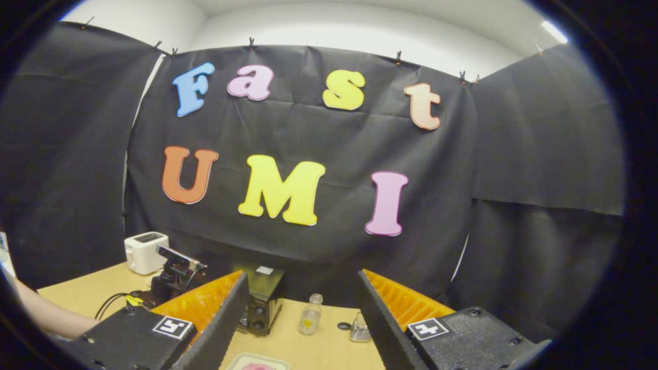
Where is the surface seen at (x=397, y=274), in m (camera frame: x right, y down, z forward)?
(0.327, 0.460, 0.884)

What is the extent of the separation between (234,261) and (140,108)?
1.06 meters

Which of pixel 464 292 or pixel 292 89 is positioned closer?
pixel 464 292

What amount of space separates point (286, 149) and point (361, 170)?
345mm

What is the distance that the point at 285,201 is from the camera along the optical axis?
91.6 centimetres

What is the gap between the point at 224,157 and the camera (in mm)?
897

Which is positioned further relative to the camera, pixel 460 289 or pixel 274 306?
pixel 460 289

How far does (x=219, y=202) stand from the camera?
0.89 m

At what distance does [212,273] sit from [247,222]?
1.195ft

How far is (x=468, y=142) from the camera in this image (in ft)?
3.05

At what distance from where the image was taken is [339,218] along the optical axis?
2.988ft

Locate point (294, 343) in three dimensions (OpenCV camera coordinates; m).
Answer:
(-0.085, 0.557, 0.493)

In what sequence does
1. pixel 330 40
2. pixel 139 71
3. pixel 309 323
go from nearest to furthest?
pixel 309 323
pixel 139 71
pixel 330 40

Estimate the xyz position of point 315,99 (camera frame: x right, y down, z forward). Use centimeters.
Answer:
(-5.6, -46.5, 96.1)

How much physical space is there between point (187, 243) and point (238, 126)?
2.309 feet

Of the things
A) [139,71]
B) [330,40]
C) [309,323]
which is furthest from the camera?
[330,40]

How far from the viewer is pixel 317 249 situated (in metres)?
0.90

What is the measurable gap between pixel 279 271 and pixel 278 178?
0.45 metres

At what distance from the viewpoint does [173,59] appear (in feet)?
2.63

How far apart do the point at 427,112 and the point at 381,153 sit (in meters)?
0.38

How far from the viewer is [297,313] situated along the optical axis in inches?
26.77

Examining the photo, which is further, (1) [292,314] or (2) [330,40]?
(2) [330,40]

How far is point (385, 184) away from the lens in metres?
0.92
